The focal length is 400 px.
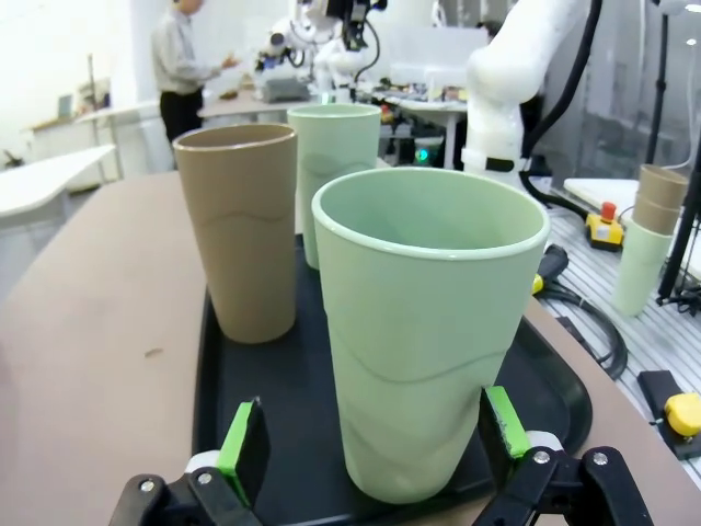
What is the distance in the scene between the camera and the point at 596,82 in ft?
8.246

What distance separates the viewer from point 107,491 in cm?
18.6

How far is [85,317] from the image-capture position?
0.337m

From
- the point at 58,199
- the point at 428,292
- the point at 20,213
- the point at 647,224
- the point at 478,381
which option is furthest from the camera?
the point at 58,199

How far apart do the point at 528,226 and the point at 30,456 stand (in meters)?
0.334

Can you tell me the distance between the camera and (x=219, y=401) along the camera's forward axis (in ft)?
0.842

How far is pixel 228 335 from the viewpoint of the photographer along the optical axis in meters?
0.311

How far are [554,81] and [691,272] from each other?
10.377ft

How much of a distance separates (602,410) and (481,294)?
8.48 inches

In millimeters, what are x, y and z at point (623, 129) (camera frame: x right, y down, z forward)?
(2063, -1054, 2393)

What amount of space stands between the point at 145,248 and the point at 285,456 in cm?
35.7

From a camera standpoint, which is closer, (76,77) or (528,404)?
(528,404)

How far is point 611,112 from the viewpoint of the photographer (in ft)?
8.071

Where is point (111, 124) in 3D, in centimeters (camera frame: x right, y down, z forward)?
(-223.4, -135.5, 310.3)

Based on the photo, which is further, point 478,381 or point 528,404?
point 528,404

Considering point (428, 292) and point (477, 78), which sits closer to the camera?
point (428, 292)

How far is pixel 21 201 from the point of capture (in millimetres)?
741

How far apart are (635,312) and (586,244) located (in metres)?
0.265

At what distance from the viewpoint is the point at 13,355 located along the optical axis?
0.279 meters

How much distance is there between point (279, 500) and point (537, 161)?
2.283 meters

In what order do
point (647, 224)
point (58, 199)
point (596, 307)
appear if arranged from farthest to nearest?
point (58, 199) → point (596, 307) → point (647, 224)

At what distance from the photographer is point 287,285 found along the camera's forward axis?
0.988 ft

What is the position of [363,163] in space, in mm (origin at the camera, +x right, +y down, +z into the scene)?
(11, -93, 345)
